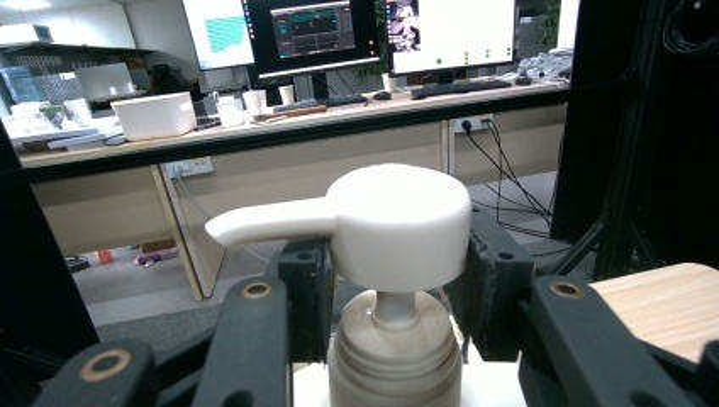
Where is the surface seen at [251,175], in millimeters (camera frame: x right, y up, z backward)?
(-446, 118, -1553)

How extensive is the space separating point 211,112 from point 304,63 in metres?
0.514

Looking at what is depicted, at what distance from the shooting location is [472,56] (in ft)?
5.777

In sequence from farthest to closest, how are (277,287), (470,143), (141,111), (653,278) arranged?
(470,143) > (141,111) > (653,278) > (277,287)

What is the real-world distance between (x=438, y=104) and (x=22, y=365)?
1489mm

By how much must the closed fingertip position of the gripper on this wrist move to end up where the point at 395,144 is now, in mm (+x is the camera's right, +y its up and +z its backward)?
(157, 261, -1483)

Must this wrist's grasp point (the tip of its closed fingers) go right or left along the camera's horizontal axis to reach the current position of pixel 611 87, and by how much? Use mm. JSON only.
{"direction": "right", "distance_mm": 777}

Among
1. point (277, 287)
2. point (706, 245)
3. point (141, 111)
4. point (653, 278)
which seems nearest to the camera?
point (277, 287)

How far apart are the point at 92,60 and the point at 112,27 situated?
1.751ft

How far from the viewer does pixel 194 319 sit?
1.625m

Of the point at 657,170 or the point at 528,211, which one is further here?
the point at 528,211

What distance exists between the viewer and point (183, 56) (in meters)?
5.067

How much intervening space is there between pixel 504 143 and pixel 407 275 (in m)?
1.731

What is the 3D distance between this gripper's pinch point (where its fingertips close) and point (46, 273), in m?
1.324

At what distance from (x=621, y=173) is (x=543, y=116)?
0.498m

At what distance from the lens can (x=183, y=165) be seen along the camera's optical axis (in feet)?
4.876

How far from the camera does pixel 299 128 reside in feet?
3.304

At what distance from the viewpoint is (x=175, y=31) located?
492.7cm

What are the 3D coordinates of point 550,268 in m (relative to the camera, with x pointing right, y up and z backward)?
(0.815, -0.276, -1.542)

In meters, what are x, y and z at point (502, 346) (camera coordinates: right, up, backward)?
(0.032, -0.032, -0.080)

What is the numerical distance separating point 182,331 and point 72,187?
0.739m

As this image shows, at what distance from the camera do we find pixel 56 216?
4.914 ft

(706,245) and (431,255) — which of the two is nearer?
(431,255)

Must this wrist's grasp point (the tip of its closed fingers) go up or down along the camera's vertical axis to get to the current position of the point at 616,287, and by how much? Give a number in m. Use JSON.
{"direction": "down", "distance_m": 0.110}

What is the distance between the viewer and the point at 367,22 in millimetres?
1749

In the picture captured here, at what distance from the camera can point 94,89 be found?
4.724 metres

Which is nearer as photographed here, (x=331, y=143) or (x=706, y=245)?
(x=706, y=245)
